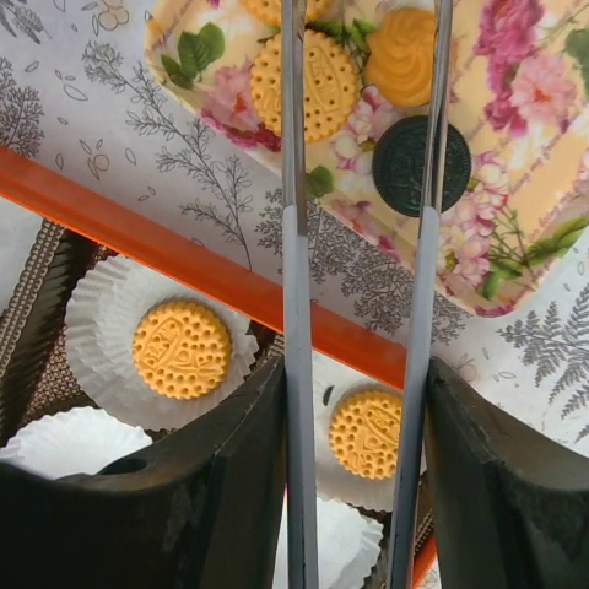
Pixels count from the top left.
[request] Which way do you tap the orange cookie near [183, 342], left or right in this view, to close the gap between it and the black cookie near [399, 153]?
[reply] right
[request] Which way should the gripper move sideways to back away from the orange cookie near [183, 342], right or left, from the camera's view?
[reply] right
